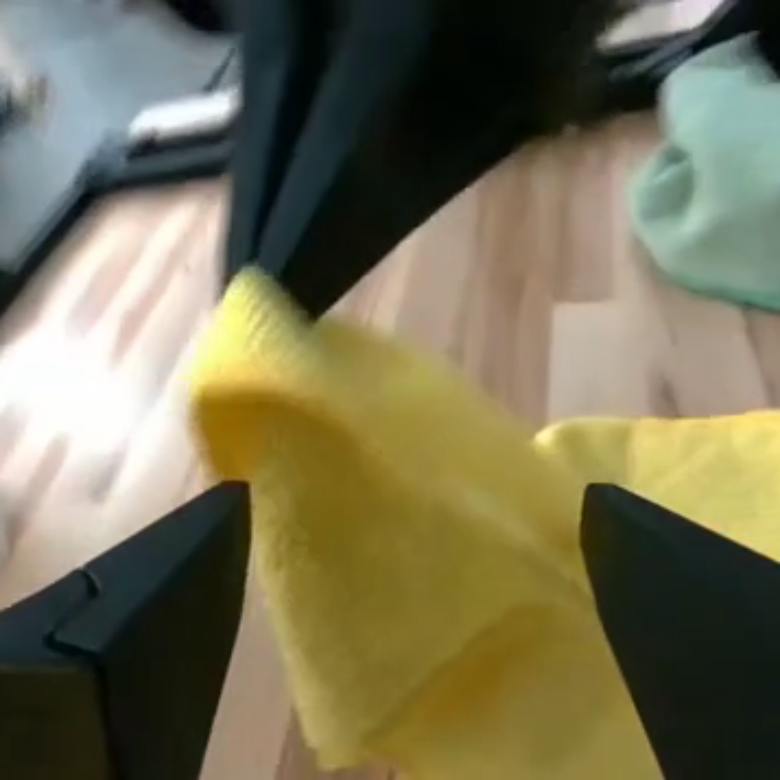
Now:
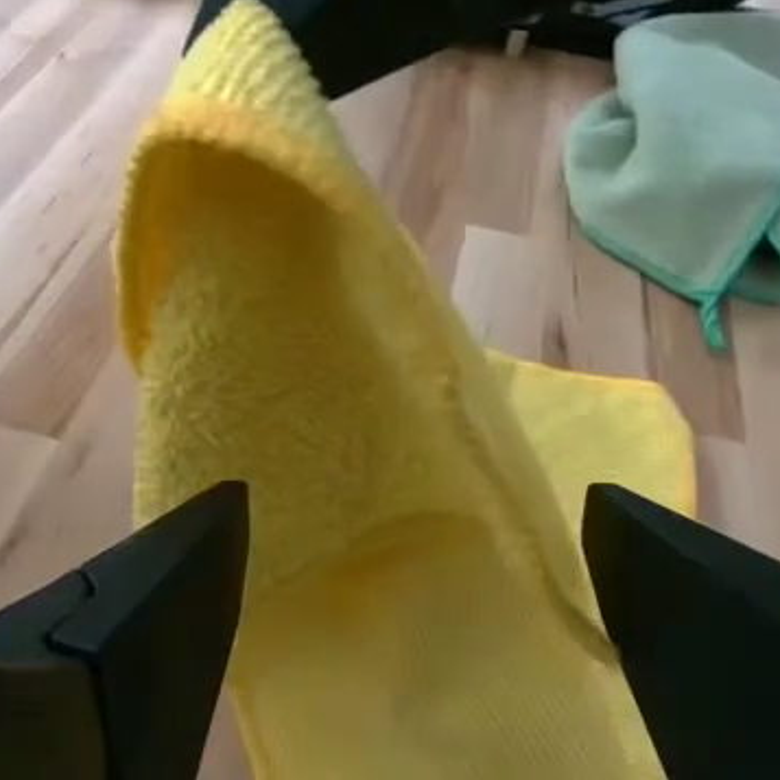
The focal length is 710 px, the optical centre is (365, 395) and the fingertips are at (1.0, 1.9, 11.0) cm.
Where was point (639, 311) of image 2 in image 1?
[745, 340]
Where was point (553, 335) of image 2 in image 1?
[659, 388]
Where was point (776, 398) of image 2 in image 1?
out of view
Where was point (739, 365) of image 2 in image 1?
out of view
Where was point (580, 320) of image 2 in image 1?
[683, 366]
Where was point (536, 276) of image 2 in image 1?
[630, 334]
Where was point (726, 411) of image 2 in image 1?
out of view
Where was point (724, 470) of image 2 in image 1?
out of view
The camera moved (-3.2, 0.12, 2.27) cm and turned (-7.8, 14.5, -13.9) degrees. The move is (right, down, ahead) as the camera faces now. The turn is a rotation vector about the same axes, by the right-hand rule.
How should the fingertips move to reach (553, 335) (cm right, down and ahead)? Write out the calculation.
Match in image 1: (659, 388)
Lens distortion: small
Without the rotation = (659, 388) rotated by (7.8, -14.5, 13.9) degrees = (472, 341)
Parallax in x = 472 - 553 = -81 px
Pixels from centre = 472 - 365 = 107 px
Depth = (focal length * move right - pixels from centre * move ahead) / parallax = (710 * (-3.2) - 107 * 2.27) / (-81) = (-2272 - 242.89) / (-81) = -2514.89 / (-81) = 31.0 cm
Right of the camera = (x - centre x) * depth / focal length = (553 - 365) * 31.0 / 710 = 8.2 cm
Down from the camera = (y - centre y) * depth / focal length = (335 - 395) * 31.0 / 710 = -2.6 cm
From the fingertips = (right, down, depth) - fingertips = (8.2, -2.6, 31.0) - (1.0, 1.9, 11.0) = (7.2, -4.5, 20.0) cm
Would closing now pinch that exact spot? no
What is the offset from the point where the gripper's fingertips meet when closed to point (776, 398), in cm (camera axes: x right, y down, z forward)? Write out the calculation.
Match in image 1: out of view, so can't triangulate
Estimated depth ~ 30.4 cm
Right of the camera ~ 17.8 cm
Down from the camera ~ 0.2 cm
From the fingertips = (right, down, depth) - fingertips = (17.8, 0.2, 30.4) - (1.0, 1.9, 11.0) = (16.8, -1.7, 19.4) cm
Would closing now pinch that exact spot? no
